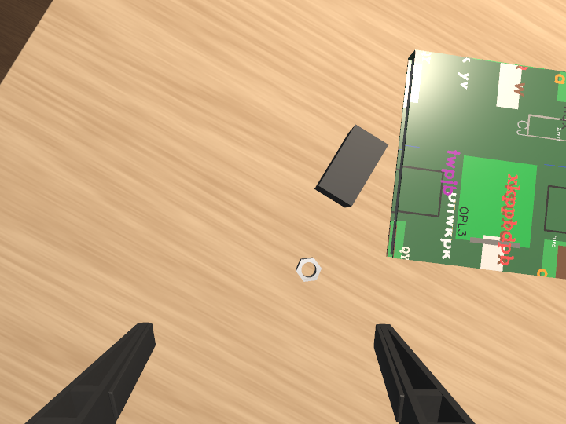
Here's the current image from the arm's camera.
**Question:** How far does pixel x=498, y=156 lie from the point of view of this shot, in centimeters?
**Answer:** 21.0 centimeters.

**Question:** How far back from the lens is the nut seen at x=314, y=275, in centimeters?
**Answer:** 20.8 centimeters.

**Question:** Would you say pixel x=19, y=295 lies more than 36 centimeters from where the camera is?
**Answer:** No.

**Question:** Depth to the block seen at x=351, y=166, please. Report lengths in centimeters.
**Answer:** 20.0 centimeters.

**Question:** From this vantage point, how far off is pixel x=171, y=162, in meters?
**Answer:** 0.213 meters.

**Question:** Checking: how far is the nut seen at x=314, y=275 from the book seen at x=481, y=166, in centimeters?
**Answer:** 11.6 centimeters.

